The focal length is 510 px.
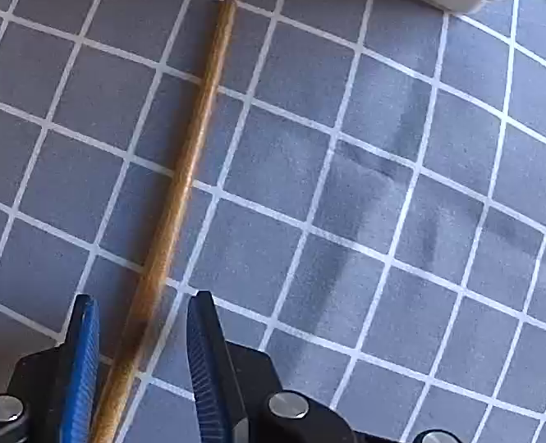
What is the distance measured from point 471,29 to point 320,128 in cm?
6.6

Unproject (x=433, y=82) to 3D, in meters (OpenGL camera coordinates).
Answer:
(0.051, 0.041, -0.148)

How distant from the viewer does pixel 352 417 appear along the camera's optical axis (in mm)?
140

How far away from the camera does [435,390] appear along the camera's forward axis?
0.470 ft

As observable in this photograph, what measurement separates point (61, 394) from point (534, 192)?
14.7 centimetres

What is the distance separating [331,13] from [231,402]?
11.4 cm

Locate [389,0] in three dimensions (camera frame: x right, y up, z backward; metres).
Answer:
(0.040, 0.068, -0.148)

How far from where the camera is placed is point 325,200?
141 millimetres

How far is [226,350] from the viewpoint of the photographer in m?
0.10

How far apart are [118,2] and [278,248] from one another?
8.7cm

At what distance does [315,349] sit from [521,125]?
9.7 cm

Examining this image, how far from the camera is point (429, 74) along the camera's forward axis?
0.484ft

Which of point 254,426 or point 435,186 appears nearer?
point 254,426

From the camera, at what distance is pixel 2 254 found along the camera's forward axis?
0.13 m

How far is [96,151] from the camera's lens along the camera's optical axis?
0.441 ft

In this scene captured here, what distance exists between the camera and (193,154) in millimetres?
137

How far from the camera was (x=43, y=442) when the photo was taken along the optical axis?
6.9cm

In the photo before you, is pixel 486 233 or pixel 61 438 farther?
pixel 486 233

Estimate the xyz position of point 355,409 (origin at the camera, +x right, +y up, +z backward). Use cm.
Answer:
(2.6, -5.4, -14.0)
